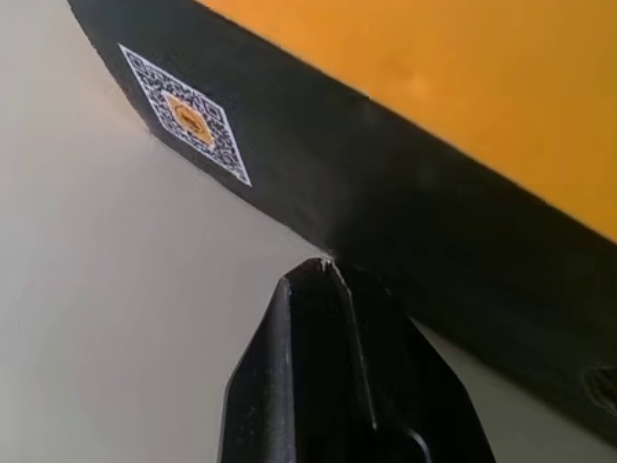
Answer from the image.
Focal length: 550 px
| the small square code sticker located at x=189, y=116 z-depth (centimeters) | 9.3 |
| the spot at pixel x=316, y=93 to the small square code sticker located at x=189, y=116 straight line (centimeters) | 3.5 |
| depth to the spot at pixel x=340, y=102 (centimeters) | 6.5 |
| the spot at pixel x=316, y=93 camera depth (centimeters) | 6.6 |
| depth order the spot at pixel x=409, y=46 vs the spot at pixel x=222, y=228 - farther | spot at pixel x=222, y=228 |
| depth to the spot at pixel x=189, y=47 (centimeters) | 7.4 |
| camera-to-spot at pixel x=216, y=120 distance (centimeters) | 8.7 |
